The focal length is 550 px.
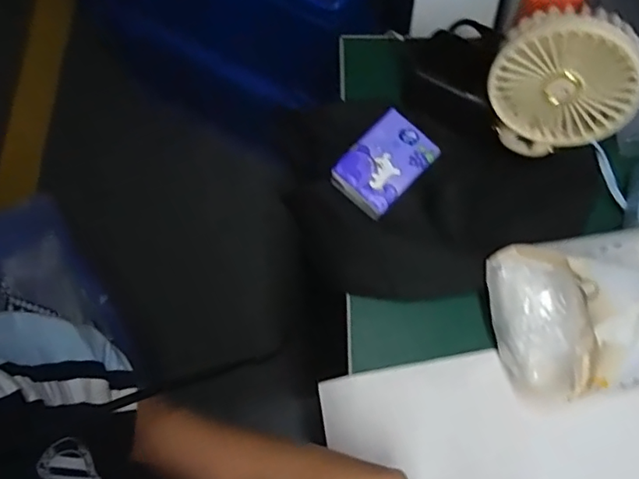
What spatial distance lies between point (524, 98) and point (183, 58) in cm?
99.8

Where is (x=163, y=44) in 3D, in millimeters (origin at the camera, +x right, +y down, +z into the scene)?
(-337, -421, 1193)

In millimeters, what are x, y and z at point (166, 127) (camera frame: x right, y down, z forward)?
(-387, -284, 1392)

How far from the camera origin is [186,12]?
110.4 centimetres

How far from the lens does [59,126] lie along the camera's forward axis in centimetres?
139.6

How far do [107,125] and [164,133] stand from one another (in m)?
0.142

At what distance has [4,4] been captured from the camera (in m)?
1.058

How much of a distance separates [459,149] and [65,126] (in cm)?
101.8

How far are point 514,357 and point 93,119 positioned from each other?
1.282 metres

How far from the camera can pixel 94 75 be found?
130.2 centimetres

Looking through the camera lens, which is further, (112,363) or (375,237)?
(375,237)

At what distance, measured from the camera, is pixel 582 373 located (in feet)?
1.185

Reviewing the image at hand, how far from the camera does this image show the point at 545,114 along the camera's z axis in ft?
1.196

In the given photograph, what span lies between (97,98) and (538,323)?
1260 mm

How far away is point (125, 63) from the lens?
1.266 m

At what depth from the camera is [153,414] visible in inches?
15.34

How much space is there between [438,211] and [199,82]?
2.157ft

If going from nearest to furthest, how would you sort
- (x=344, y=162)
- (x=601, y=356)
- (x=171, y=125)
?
1. (x=601, y=356)
2. (x=344, y=162)
3. (x=171, y=125)

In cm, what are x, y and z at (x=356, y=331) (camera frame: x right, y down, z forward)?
(2.9, 7.1, 42.4)

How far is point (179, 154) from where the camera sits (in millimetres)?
1204

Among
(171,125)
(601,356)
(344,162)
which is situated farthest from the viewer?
(171,125)

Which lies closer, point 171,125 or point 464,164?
point 464,164

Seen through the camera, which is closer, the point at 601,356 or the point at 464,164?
the point at 601,356
